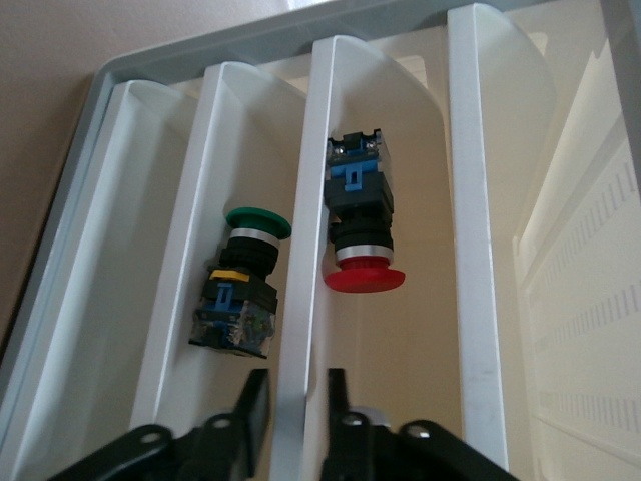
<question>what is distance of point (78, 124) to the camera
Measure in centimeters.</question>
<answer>Its depth is about 22.8 centimeters.</answer>
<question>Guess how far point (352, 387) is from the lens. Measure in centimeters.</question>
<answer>It's roughly 33.7 centimeters from the lens.</answer>
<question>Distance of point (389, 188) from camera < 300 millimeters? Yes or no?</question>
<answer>Yes</answer>
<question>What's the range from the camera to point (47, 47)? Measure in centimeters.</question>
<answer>21.2 centimeters from the camera.</answer>
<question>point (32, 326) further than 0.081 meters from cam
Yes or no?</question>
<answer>Yes</answer>
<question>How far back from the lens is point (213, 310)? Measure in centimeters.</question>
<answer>The depth is 18.8 centimeters.</answer>
